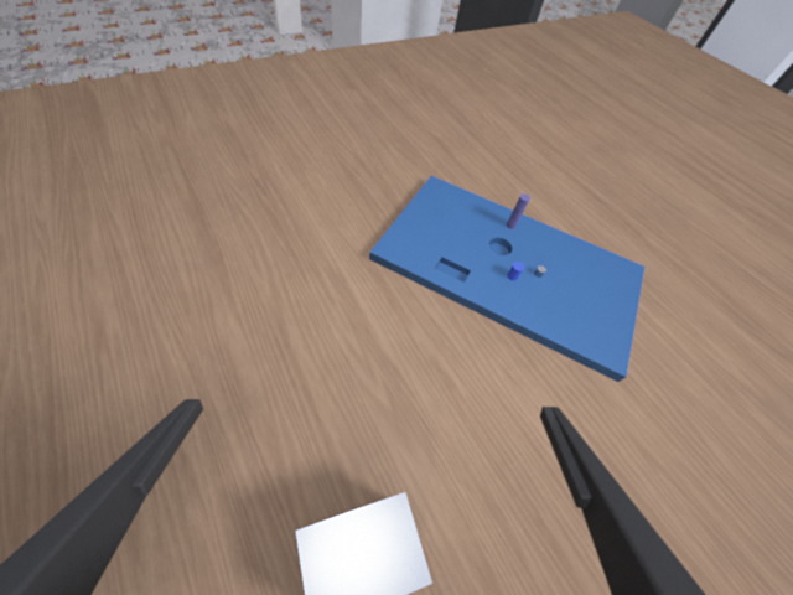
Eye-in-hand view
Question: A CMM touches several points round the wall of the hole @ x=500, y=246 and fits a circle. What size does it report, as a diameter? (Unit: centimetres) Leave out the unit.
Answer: 1.9

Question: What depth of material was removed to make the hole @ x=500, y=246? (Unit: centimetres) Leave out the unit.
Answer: 0.7

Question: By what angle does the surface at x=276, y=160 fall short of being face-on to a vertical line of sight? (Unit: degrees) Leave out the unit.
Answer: 0

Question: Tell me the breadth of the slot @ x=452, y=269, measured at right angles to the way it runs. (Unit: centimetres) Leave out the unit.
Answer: 1.4

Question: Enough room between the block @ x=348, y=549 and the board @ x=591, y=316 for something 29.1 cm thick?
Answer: No.

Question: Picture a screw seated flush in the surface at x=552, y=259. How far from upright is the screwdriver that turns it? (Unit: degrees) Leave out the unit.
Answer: 0

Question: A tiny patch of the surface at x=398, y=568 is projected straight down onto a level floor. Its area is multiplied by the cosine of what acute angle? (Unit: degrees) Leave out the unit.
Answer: 0

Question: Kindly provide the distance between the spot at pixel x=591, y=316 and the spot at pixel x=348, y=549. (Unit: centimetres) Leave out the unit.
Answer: 21.9

